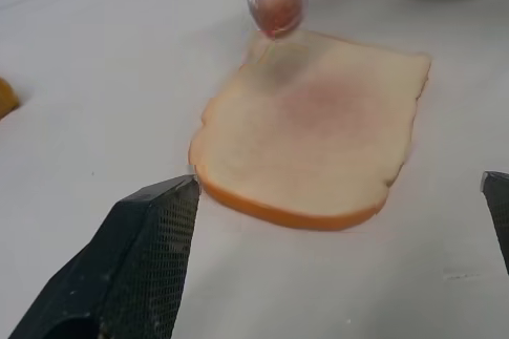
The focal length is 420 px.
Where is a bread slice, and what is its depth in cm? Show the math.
Position in the image: (300, 147)
Endpoints: (209, 103), (406, 154)
Apparent span = √((406 − 209)² + (154 − 103)²) = 203 px
Actual span ≈ 10.2 cm
Depth = focal length × actual span / apparent span = 420 × 10.2 / 203 = 21.1 cm
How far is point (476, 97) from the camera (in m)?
0.240
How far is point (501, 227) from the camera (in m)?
0.094
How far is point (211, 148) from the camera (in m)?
0.192
